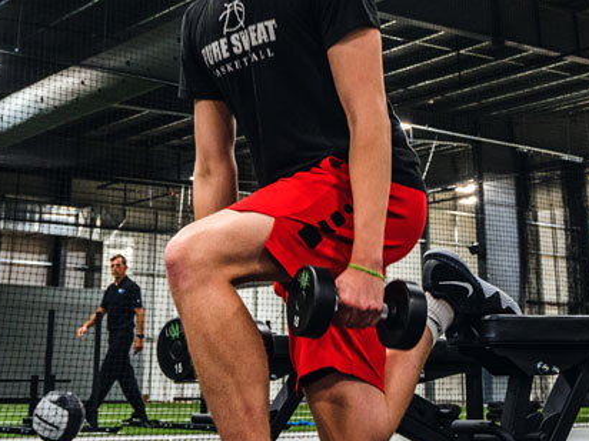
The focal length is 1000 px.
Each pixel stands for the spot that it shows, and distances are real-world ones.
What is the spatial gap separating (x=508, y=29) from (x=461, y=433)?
6.91 meters

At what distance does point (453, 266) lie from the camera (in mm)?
2288

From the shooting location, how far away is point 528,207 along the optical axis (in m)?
11.3

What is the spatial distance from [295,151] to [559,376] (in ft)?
3.77

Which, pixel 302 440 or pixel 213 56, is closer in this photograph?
pixel 213 56

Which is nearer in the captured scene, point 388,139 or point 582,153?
point 388,139

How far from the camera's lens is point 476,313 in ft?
7.61

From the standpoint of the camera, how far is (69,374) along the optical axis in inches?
631

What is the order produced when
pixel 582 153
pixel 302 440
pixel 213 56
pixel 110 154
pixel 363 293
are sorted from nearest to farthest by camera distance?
1. pixel 363 293
2. pixel 213 56
3. pixel 302 440
4. pixel 582 153
5. pixel 110 154

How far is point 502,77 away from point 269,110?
10682 millimetres

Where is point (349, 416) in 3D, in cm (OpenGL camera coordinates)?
(9, -32, -168)

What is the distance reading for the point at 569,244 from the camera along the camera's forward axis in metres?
11.4

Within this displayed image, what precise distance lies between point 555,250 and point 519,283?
5.32 m

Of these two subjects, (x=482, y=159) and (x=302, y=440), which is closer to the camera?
(x=302, y=440)

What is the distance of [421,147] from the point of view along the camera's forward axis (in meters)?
13.0

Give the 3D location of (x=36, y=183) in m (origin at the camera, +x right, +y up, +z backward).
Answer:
(-4.42, 0.66, -17.20)

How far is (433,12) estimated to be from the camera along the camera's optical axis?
8.55 m

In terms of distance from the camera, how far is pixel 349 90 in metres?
1.59

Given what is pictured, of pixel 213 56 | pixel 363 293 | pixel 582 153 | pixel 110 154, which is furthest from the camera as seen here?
pixel 110 154

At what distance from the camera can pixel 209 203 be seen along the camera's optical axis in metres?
1.88

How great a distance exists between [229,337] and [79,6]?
8840 millimetres

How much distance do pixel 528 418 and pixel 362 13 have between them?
1.28m

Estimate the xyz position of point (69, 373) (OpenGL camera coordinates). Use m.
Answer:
(-3.56, -2.41, -16.07)
